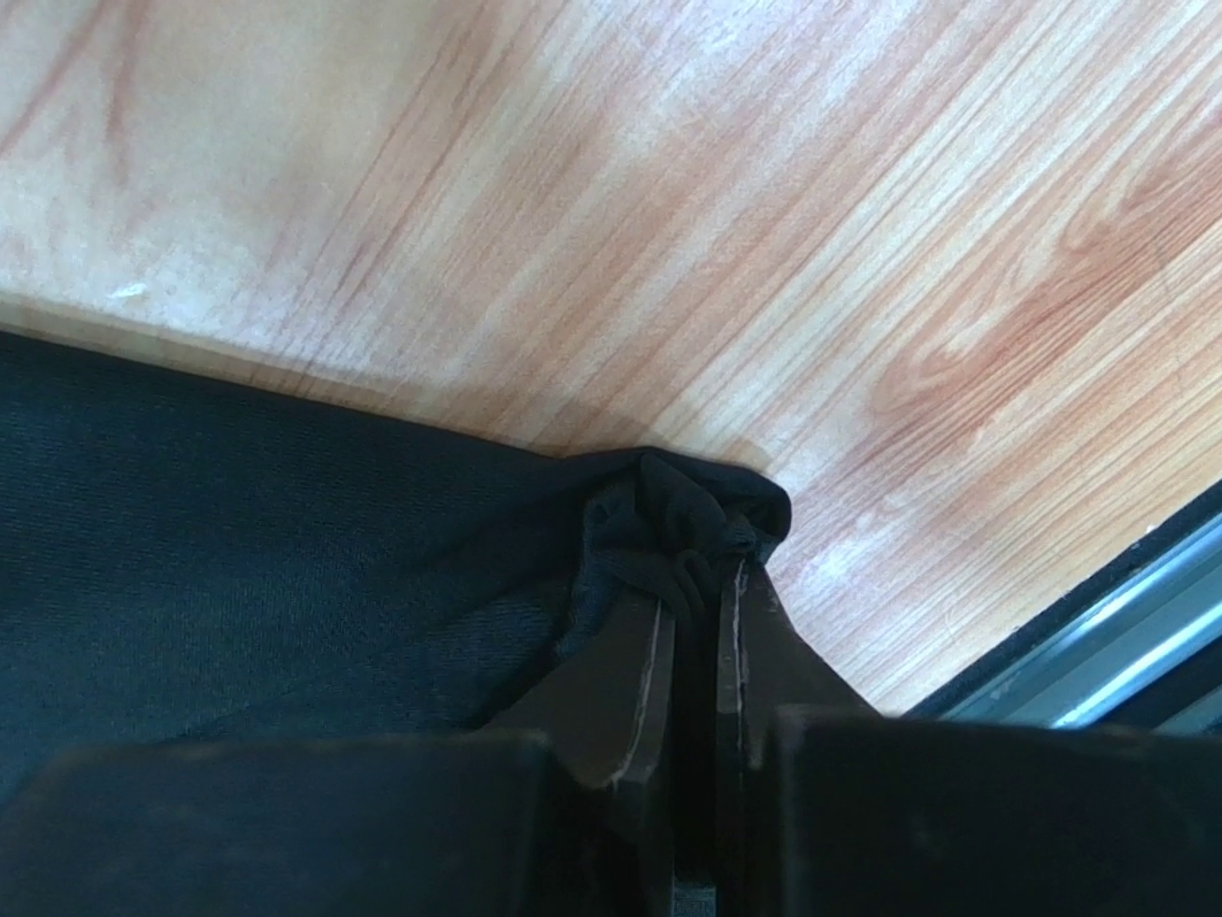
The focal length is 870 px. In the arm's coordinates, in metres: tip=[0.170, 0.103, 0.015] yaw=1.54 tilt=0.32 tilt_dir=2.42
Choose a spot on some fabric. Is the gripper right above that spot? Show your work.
Fabric: at (172, 555)
Where the gripper would land: (682, 549)
Gap right in the image ~ -0.078 m
Gap up in the image ~ 0.019 m
Image right, in the arm's axes = (cos(yaw), sin(yaw)) = (cos(1.54), sin(1.54)) = (0.031, 1.000)
Image up, in the arm's axes = (-sin(yaw), cos(yaw)) = (-1.000, 0.031)
Move = gap right * image right + gap up * image up = -0.078 * (0.031, 1.000) + 0.019 * (-1.000, 0.031) = (-0.021, -0.077) m
Target = tip + move = (0.170, 0.103) + (-0.021, -0.077) = (0.149, 0.026) m
Length of the move = sqrt((-0.021)**2 + (-0.077)**2) = 0.080 m
Lined up (within 0.02 m)? 0.080 >= 0.02, so no
